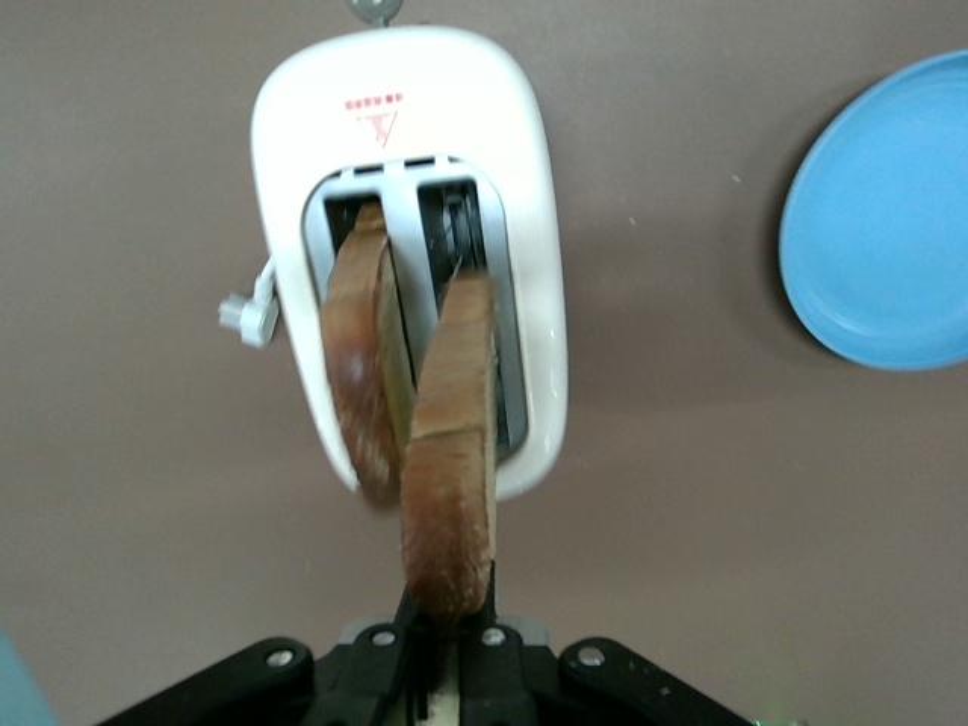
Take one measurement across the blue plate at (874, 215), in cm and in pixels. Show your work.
Real size ~ 18.4 cm
Edges: (874, 86), (874, 365)
Apparent size = 365 - 86 = 279 px
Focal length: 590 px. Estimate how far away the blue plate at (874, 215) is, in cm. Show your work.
Distance = focal length * real size / apparent size = 590 * 18.4 / 279 = 38.9 cm
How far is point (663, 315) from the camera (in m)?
0.428
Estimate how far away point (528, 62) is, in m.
0.372
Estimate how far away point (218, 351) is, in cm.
45.3
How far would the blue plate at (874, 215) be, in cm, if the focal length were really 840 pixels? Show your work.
Distance = focal length * real size / apparent size = 840 * 18.4 / 279 = 55.4 cm
